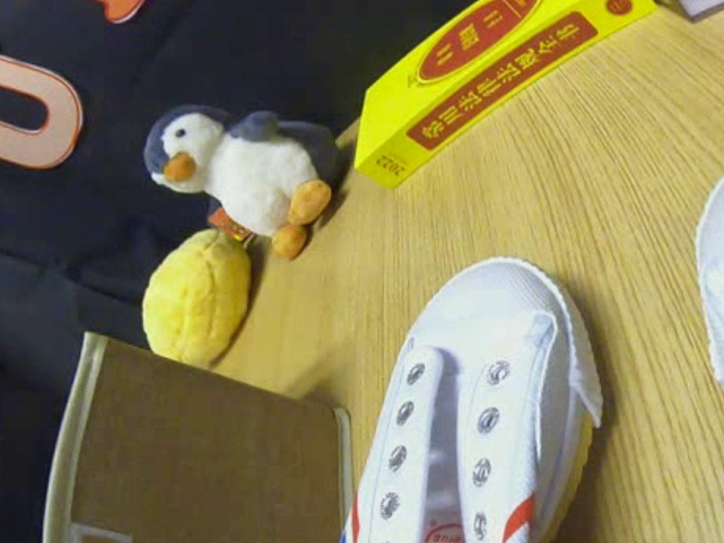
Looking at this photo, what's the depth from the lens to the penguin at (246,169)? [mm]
511 mm.
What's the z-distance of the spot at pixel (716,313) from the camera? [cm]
10.7 cm.
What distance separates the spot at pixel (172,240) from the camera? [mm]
1077 mm.
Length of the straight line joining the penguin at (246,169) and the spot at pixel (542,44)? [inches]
12.2 in.
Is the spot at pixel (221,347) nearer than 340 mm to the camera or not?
No.
